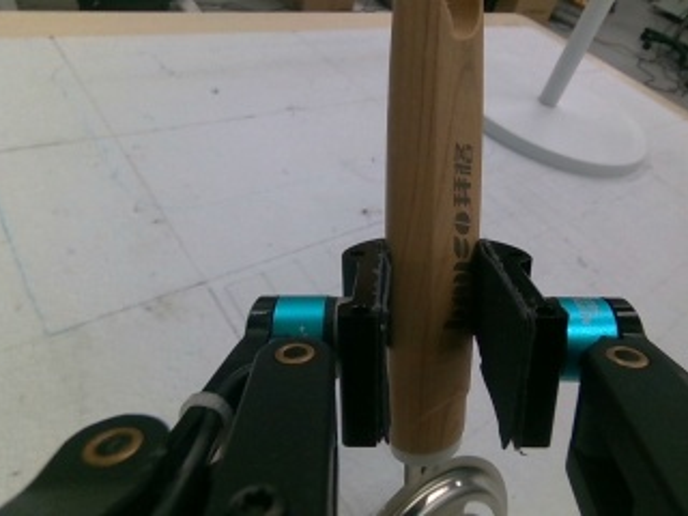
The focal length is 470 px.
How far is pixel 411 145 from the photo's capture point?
3.76 inches

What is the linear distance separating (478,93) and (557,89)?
1.290ft

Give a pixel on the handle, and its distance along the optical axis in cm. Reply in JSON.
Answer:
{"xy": [431, 162], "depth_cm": 9.4}

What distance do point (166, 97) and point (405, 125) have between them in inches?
11.20

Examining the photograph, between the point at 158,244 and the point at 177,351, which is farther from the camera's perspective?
the point at 158,244

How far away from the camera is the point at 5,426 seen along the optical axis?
0.562 ft

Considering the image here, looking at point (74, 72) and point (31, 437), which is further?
point (74, 72)

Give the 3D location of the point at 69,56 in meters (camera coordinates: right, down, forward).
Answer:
(-0.192, -0.142, 0.346)

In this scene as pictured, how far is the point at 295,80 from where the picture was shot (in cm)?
38.8

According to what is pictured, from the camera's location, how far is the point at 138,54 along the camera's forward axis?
1.204ft

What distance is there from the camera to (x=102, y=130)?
29.5 cm

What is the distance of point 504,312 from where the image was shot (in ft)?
0.265

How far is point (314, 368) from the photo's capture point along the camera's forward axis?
6.7 cm

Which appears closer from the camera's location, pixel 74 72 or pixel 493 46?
pixel 74 72

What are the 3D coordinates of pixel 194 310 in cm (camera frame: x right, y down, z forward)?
(-6.6, 2.4, 21.7)

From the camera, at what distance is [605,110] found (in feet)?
1.508

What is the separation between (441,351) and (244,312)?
14.1cm

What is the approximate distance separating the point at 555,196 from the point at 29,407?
13.27 inches
